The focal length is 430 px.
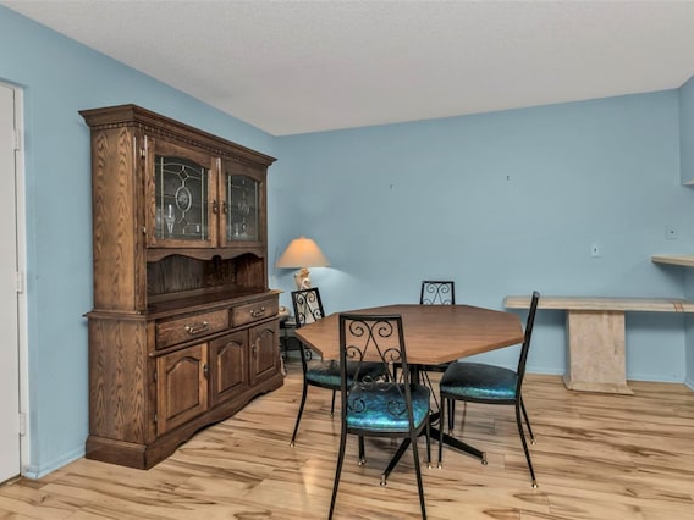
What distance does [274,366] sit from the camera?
3623mm

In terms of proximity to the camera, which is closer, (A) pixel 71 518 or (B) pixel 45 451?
(A) pixel 71 518

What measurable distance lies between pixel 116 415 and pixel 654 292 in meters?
4.14

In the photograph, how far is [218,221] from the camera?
3.03 meters

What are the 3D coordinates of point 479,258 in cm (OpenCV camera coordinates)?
(126, -2, 412)

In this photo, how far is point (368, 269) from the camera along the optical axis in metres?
4.51

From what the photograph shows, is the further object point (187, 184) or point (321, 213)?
point (321, 213)

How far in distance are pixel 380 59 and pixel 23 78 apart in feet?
6.59

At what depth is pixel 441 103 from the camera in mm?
3743

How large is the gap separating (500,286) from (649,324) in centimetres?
124

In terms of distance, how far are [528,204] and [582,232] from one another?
516 millimetres

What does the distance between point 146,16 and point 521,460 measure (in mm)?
3126

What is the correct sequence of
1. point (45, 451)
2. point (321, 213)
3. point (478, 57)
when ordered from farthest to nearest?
point (321, 213) → point (478, 57) → point (45, 451)

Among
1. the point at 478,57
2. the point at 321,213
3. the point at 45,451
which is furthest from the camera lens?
the point at 321,213

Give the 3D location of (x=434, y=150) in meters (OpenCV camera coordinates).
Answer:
(0.86, -1.07, 4.24)

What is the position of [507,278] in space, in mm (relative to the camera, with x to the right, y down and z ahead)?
(1500, 176, 4038)

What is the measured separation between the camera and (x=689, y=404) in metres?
3.16

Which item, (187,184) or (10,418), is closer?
(10,418)

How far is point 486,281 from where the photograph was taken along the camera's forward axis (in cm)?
410

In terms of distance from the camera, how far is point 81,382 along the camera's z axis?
2521 millimetres

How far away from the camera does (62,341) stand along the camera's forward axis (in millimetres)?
2430

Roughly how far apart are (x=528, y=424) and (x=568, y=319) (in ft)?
4.47

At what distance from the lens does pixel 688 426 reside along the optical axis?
278cm
